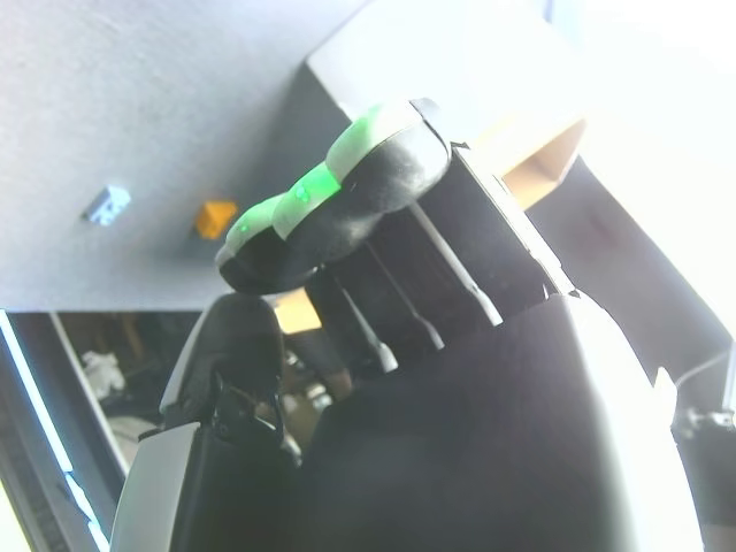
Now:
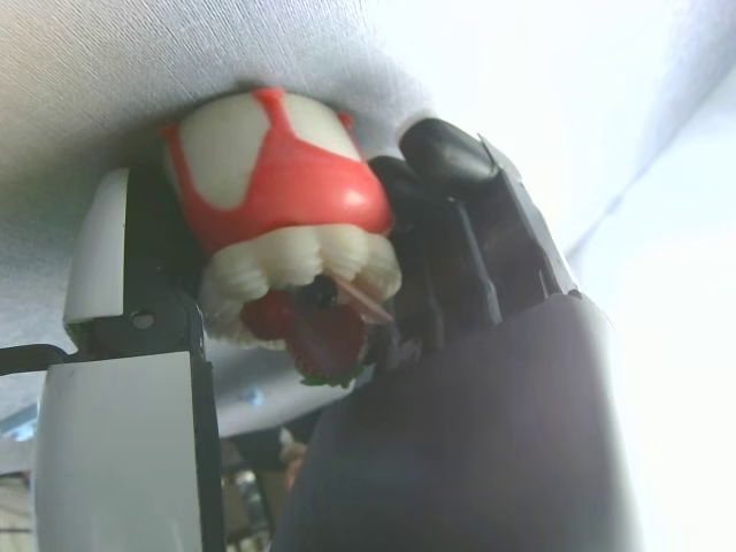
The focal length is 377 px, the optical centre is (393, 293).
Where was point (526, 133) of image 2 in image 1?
out of view
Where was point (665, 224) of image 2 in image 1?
out of view
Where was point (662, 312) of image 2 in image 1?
[611, 73]
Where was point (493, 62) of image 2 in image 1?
out of view
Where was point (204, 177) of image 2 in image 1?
out of view
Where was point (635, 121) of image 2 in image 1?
out of view
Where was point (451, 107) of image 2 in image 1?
out of view
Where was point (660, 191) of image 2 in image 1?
out of view
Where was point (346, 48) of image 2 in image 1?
out of view
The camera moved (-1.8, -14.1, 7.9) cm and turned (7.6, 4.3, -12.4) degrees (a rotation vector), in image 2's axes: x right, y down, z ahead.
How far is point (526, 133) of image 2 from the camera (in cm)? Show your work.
Same point in image 1: out of view, so can't triangulate
Estimated depth ≈ 17.2 cm
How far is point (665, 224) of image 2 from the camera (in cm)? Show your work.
Same point in image 1: out of view, so can't triangulate
Estimated depth ≈ 29.7 cm
